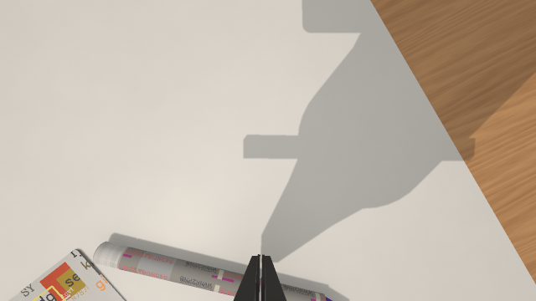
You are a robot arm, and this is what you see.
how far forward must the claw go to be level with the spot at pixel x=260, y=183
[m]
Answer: 0.010 meters
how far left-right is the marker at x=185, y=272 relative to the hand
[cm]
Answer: left 3.9 centimeters
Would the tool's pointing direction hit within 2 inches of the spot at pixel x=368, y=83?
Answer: nope
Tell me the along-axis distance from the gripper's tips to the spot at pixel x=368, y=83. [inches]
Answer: 0.4 inches
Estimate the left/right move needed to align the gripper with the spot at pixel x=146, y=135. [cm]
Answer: left 6.2 centimeters
